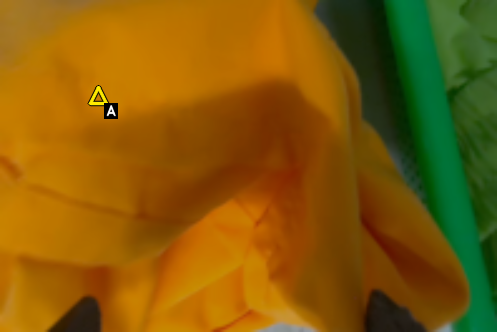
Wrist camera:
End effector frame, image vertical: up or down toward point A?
Up.
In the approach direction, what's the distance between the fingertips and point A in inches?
1.4 in.
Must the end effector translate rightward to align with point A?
No.
